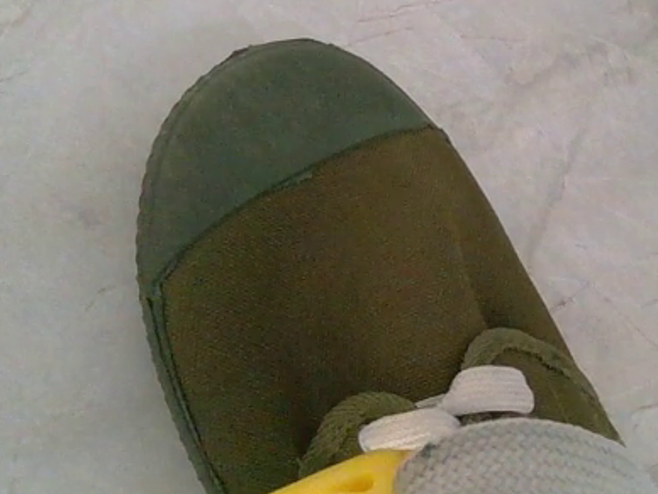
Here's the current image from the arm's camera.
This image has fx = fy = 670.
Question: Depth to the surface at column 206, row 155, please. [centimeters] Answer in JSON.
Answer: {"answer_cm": 16.0}

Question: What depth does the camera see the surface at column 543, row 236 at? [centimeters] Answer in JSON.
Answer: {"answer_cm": 22.7}

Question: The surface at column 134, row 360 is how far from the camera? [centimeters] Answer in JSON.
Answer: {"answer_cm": 18.0}

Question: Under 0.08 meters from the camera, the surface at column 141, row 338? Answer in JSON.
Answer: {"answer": false}

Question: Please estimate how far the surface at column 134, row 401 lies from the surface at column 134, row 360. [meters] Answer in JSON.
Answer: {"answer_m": 0.010}

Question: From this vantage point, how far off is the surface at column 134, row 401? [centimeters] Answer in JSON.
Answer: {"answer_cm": 17.7}

